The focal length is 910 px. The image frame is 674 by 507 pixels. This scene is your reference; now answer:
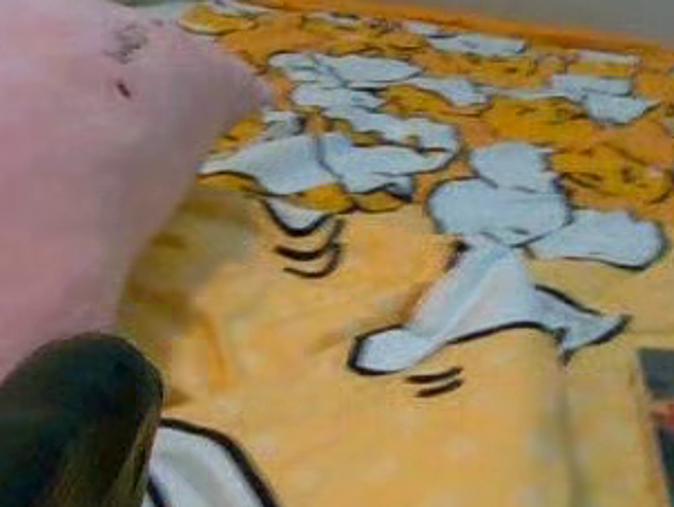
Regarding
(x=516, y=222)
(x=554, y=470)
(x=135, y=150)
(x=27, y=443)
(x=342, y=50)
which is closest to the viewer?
(x=27, y=443)

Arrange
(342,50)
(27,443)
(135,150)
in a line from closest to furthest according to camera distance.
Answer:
(27,443)
(135,150)
(342,50)

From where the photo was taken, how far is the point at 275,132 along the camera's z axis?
0.777 meters

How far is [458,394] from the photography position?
1.116 feet

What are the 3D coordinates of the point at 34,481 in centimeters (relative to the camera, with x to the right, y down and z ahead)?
(-2.3, 1.7, 6.9)

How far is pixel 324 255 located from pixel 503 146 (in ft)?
1.191

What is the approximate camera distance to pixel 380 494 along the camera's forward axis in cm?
30.2

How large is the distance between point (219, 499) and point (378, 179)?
0.426 m

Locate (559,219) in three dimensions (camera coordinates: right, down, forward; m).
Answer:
(0.168, -0.025, 0.678)

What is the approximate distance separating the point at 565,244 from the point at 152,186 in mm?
324

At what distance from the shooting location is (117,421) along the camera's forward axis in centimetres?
8.8

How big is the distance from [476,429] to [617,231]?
0.390 m

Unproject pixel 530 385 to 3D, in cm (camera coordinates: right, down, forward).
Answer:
(7.4, 5.1, 34.1)

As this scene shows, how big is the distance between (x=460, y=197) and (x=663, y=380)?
28.0 centimetres

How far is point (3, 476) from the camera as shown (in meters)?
0.069

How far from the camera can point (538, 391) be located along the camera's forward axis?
338mm

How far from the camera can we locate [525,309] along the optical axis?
1.293 ft

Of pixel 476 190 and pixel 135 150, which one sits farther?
pixel 476 190

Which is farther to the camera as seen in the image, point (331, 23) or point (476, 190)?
point (331, 23)

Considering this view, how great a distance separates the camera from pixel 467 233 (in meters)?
0.643

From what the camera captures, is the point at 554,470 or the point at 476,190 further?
the point at 476,190

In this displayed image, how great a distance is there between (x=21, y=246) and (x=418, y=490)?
6.37 inches

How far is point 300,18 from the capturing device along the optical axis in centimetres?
126.8
